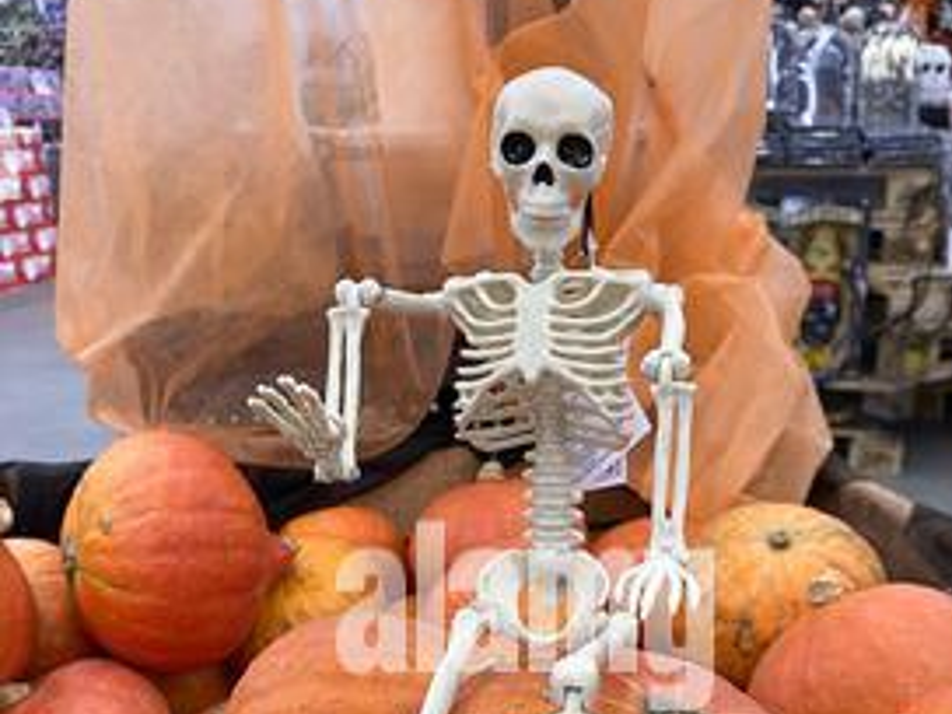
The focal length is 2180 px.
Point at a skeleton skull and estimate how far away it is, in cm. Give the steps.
Pixel: (551, 155)
Opposite edges: (544, 264), (554, 68)
Size in the image = √((554 - 544)² + (264 - 68)²) = 196 px
Actual size ≈ 7.7 cm
Depth = focal length × actual size / size in the image = 2180 × 7.7 / 196 = 85.6 cm
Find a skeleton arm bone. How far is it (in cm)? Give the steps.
Pixel: (666, 467)
Opposite edges: (645, 617), (673, 288)
Size in the image = √((673 - 645)² + (617 - 288)²) = 330 px
Actual size ≈ 12.7 cm
Depth = focal length × actual size / size in the image = 2180 × 12.7 / 330 = 83.9 cm
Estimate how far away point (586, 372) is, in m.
0.86
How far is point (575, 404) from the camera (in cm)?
87.0
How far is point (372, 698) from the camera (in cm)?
90.8
